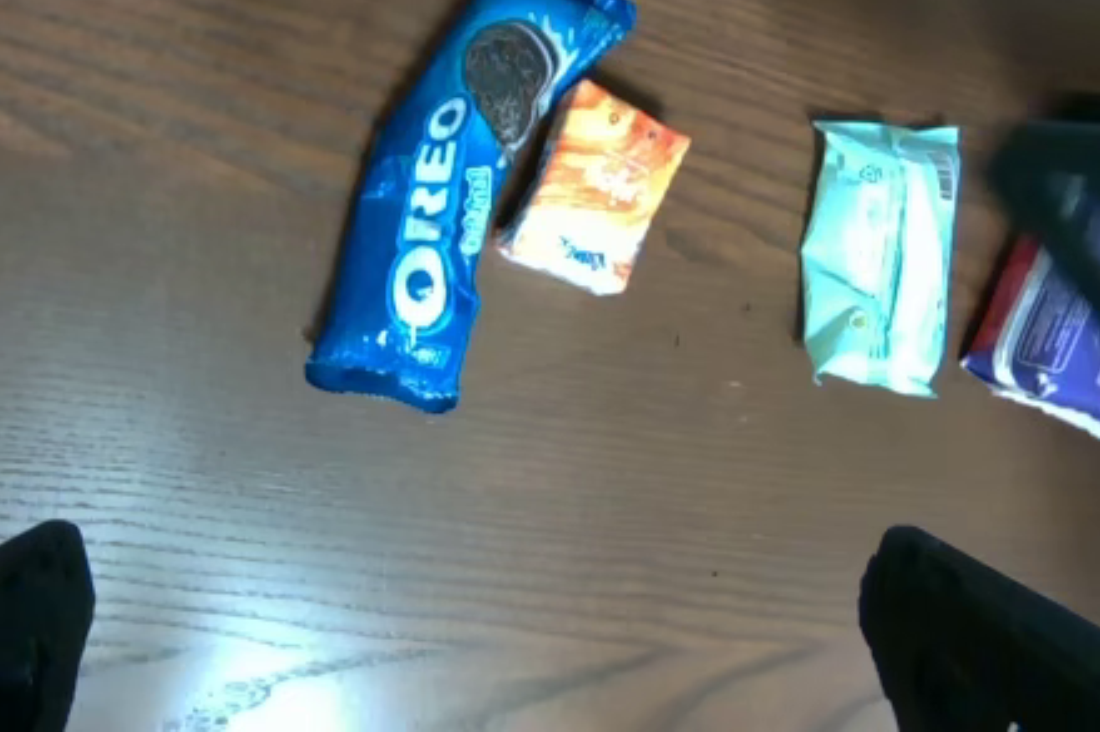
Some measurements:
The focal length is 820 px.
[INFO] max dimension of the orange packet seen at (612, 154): 7.1 cm.
